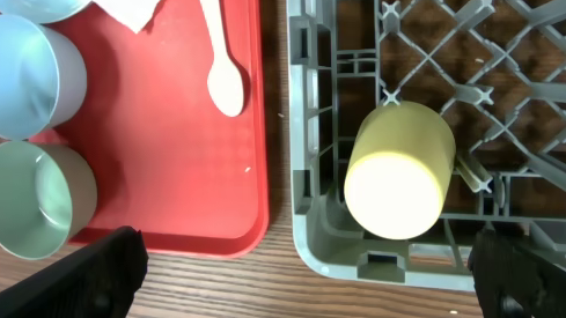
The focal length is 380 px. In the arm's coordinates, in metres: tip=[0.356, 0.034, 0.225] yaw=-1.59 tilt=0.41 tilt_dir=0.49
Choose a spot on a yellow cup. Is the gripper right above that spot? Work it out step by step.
Yellow cup: pixel (398, 170)
Going straight down, the gripper lands at: (354, 149)
Offset right in the picture ~ 0.026 m
Offset up in the picture ~ -0.008 m
Picture right, in the arm's axes = (cos(yaw), sin(yaw)) = (cos(-1.59), sin(-1.59)) = (-0.019, -1.000)
Picture up, in the arm's axes = (-sin(yaw), cos(yaw)) = (1.000, -0.019)
Move = offset right * picture right + offset up * picture up = 0.026 * (-0.019, -1.000) + (-0.008) * (1.000, -0.019) = (-0.008, -0.026) m
New position = tip + move = (0.356, 0.034) + (-0.008, -0.026) = (0.348, 0.008) m
Distance to move = sqrt((-0.008)**2 + (-0.026)**2) = 0.027 m
Lined up (within 0.02 m)? 0.027 >= 0.02, so no
